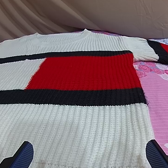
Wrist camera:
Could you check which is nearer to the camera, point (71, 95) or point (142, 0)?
Should be point (71, 95).

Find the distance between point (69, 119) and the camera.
It's roughly 18.9 cm from the lens.

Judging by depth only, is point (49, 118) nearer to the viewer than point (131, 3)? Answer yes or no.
Yes

